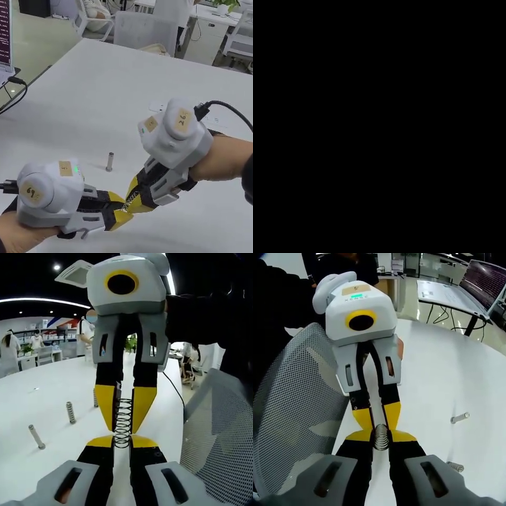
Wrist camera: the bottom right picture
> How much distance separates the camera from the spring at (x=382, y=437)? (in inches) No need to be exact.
It's roughly 4 in from the lens.
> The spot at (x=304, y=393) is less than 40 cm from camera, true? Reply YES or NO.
YES
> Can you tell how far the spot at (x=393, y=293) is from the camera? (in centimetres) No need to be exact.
That's 162 cm.
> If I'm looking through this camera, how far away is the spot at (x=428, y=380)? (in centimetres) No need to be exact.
26 cm.
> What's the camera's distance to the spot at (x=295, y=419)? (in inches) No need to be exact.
About 6 in from the camera.
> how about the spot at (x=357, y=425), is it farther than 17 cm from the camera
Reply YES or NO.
YES
